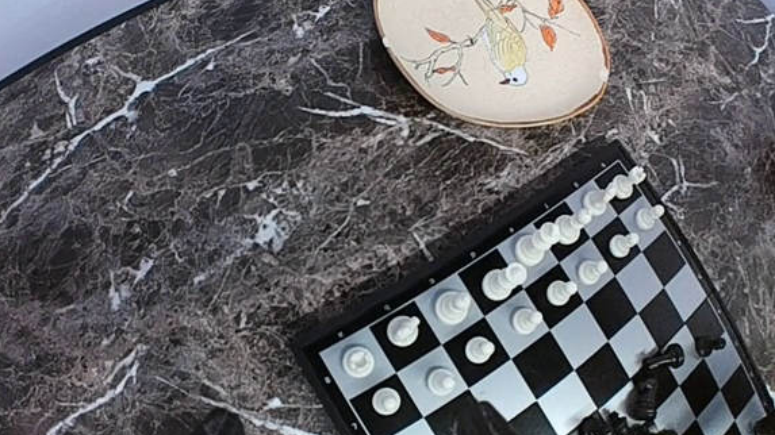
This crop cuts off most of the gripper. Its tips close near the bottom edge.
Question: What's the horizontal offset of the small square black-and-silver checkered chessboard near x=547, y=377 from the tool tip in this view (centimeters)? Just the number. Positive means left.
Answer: -12.3

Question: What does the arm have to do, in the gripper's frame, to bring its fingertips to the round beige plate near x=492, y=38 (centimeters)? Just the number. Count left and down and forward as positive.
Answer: [-12.0, -5.1, 31.2]

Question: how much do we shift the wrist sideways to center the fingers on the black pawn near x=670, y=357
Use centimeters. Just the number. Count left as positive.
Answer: -21.3

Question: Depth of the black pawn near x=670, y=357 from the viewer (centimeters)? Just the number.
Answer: 23.7

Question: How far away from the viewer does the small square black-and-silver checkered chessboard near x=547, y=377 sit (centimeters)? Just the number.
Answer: 24.8

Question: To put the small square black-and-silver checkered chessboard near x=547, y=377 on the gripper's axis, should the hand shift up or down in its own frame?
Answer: down

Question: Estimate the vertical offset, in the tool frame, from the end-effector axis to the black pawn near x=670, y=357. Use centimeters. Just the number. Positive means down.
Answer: 11.5

